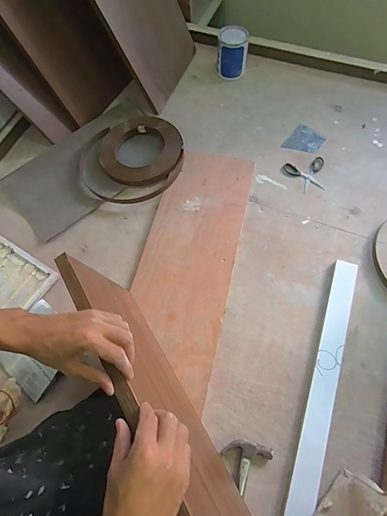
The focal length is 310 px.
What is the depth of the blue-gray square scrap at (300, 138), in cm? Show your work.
Opposite edges: (290, 133), (318, 150)
True size parallel to the image plane ≈ 10.0 cm
Size in pixels = sqrt((318 - 290)^2 + (150 - 133)^2) = 33 px
Depth = focal length * true size / size in pixels = 310 * 10.0 / 33 = 93.9 cm
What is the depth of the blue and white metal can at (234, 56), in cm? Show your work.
Opposite edges: (234, 25), (231, 80)
True size parallel to the image plane ≈ 18.6 cm
Size in pixels = sqrt((234 - 231)^2 + (80 - 25)^2) = 55 px
Depth = focal length * true size / size in pixels = 310 * 18.6 / 55 = 104.8 cm
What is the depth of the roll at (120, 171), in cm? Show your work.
Opposite edges: (79, 159), (184, 159)
True size parallel to the image plane ≈ 31.0 cm
Size in pixels = 184 - 79 = 105 px
Depth = focal length * true size / size in pixels = 310 * 31.0 / 105 = 91.5 cm
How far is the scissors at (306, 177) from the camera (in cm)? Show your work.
Opposite edges: (280, 168), (322, 168)
True size parallel to the image plane ≈ 12.0 cm
Size in pixels = 322 - 280 = 42 px
Depth = focal length * true size / size in pixels = 310 * 12.0 / 42 = 88.6 cm
